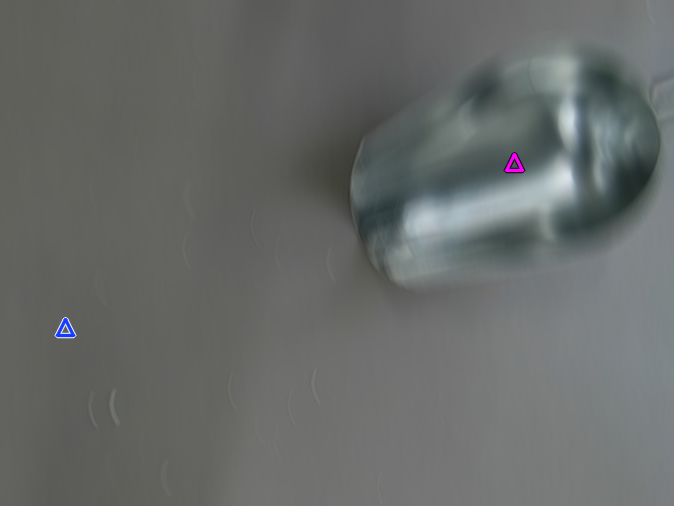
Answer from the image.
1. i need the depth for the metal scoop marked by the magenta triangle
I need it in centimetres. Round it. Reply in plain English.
35cm.
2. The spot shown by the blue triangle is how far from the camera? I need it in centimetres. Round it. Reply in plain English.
I'd estimate 36cm.
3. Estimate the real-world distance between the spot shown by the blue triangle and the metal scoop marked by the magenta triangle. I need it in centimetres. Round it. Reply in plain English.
About 24cm.
